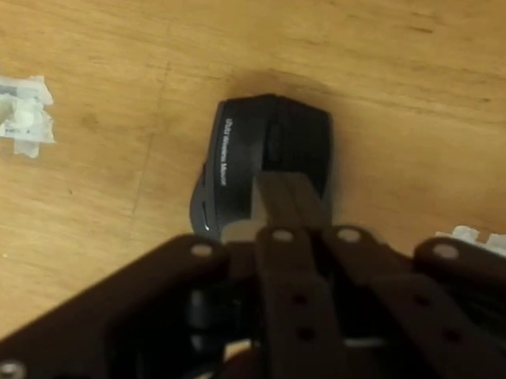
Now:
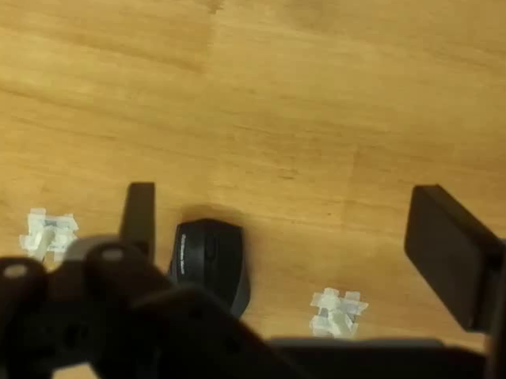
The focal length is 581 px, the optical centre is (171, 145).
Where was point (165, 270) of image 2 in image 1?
[195, 180]
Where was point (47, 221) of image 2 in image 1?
[2, 86]
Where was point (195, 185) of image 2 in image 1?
[256, 36]
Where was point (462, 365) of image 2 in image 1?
on the gripper
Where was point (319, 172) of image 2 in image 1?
[481, 23]
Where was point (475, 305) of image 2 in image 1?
on the gripper
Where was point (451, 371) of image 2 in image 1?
on the gripper
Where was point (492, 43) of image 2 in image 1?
out of view
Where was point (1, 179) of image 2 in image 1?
out of view
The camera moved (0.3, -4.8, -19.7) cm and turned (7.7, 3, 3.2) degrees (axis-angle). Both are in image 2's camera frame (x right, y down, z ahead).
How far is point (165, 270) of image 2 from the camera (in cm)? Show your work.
Same point in image 1: (195, 180)
Lens distortion: small
With the camera's turn undone = (195, 180) rotated by (-7.7, -3, -3.2) degrees = (169, 259)
Disparity in y = 259 - 270 = -11 px
Pixels from centre = 259 - 145 = 114 px
Depth = (focal length * move down - pixels from centre * move ahead) / disparity = (581 * (-4.8) - 114 * (-19.7)) / (-11) = (-2788.8 - (-2245.8)) / (-11) = -543 / (-11) = 49.4 cm
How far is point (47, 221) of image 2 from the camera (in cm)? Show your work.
Same point in image 1: (2, 86)
Lens distortion: small
With the camera's turn undone = (2, 86) rotated by (-7.7, -3, -3.2) degrees = (-32, 174)
Disparity in x = -32 - 47 = -79 px
Pixels from centre = -32 - 171 = -203 px
Depth = (focal length * move right - pixels from centre * move ahead) / disparity = (581 * 0.3 - (-203) * (-19.7)) / (-79) = (174.3 - 3999.1) / (-79) = -3824.8 / (-79) = 48.4 cm
